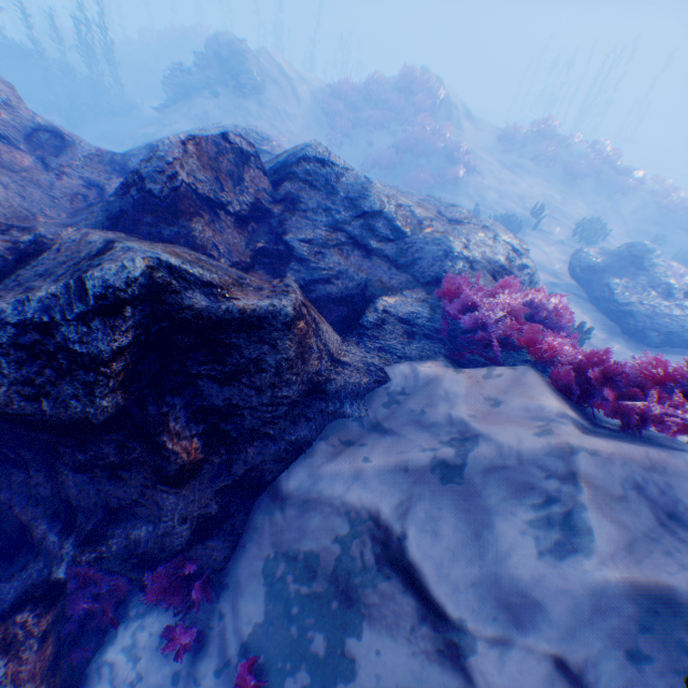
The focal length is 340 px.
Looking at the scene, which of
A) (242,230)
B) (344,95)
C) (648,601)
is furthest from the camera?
(344,95)

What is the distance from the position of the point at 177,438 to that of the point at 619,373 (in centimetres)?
419

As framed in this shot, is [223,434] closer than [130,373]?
No

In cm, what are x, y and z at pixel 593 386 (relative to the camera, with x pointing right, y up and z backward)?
(243, -41, -335)

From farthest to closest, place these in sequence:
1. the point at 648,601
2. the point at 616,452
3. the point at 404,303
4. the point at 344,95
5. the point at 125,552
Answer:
the point at 344,95 → the point at 404,303 → the point at 125,552 → the point at 616,452 → the point at 648,601

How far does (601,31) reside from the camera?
72000 mm

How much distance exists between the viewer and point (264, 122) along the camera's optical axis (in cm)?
1753

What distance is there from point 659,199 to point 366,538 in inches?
941

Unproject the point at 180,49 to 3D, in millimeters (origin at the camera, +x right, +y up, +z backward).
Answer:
(-13202, 23678, -27703)

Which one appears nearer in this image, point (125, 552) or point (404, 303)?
point (125, 552)

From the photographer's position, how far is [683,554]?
2.27 meters

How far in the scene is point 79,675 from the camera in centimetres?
353

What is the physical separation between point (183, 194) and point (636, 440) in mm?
5436

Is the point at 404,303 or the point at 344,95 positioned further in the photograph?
the point at 344,95

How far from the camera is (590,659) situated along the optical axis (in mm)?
2225

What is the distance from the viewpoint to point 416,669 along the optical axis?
2682 millimetres

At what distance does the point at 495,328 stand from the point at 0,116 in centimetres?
917

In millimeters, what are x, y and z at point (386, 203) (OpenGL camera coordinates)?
(710, 2345, -5750)

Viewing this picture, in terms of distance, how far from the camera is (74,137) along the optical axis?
697 centimetres

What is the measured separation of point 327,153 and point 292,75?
17919 mm

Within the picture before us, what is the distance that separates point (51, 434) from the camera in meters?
2.94

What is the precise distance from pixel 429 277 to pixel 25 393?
466 cm

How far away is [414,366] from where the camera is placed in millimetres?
4191
